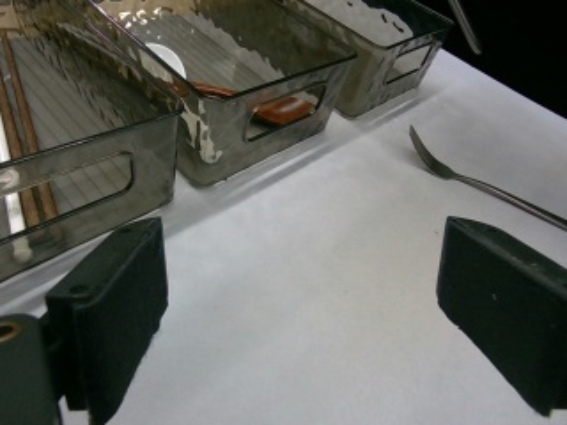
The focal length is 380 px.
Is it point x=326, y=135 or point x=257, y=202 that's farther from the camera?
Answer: point x=326, y=135
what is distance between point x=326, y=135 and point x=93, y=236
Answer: 0.220 m
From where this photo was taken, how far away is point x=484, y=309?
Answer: 0.084 m
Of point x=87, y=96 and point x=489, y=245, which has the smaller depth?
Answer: point x=489, y=245
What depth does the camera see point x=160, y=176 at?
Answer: 0.230 m
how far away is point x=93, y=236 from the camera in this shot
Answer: 0.223 m
